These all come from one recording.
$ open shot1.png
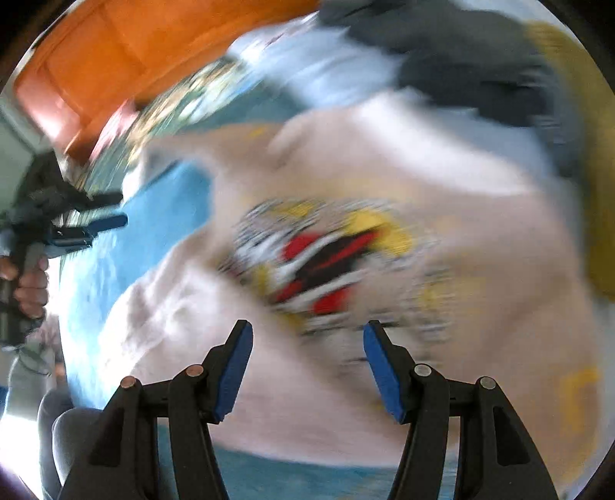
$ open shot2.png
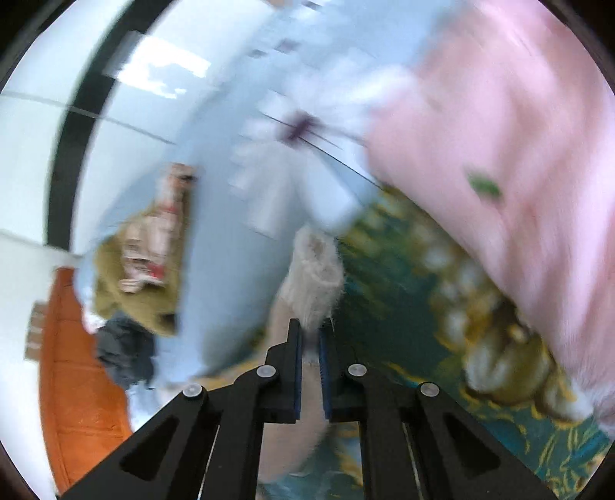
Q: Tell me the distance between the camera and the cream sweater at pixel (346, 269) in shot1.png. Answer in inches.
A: Measured from the camera, the cream sweater at pixel (346, 269) in shot1.png is 6 inches away.
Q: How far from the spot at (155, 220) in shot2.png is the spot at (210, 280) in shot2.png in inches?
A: Taking depth into account, the spot at (210, 280) in shot2.png and the spot at (155, 220) in shot2.png are 7 inches apart.
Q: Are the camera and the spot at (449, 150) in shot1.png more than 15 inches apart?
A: No
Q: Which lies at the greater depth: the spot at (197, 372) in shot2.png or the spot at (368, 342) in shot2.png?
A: Of the spot at (197, 372) in shot2.png and the spot at (368, 342) in shot2.png, the one sitting further away is the spot at (197, 372) in shot2.png.
